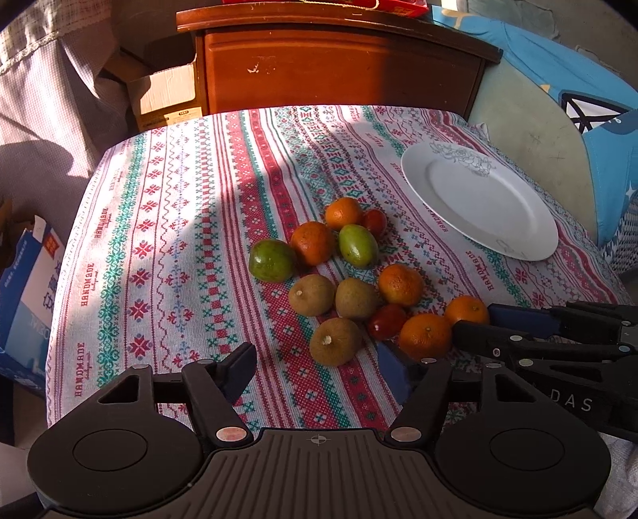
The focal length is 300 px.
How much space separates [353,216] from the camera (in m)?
0.226

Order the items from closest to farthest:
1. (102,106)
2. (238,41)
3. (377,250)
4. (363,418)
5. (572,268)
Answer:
(363,418) < (377,250) < (572,268) < (238,41) < (102,106)

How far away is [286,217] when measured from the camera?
9.68 inches

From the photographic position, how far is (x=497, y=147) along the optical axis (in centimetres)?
41.7

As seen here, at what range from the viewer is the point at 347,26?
0.953 ft

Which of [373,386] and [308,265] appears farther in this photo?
[308,265]

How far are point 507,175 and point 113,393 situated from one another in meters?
0.445

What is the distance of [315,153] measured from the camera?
304mm

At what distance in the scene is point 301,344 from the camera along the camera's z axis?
18.0 cm

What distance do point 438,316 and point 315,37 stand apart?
368 mm

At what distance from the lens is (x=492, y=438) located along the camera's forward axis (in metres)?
0.053

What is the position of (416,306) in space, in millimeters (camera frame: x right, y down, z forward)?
(68, 21, 204)

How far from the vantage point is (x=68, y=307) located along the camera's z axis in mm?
168

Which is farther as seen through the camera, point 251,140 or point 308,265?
point 251,140

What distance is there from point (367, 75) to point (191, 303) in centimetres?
38.7

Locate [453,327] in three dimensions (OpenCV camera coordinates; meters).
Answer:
(0.084, 0.032, 0.173)

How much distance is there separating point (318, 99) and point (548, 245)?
355 millimetres

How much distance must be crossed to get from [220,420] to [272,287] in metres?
0.143

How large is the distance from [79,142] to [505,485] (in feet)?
1.879

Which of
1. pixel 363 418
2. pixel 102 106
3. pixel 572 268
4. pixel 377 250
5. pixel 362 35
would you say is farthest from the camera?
pixel 102 106

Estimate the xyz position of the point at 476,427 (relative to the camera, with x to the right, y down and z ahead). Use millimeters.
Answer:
(37, 36, 58)

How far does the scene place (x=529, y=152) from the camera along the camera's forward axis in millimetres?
354

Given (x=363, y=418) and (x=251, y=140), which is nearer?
(x=363, y=418)
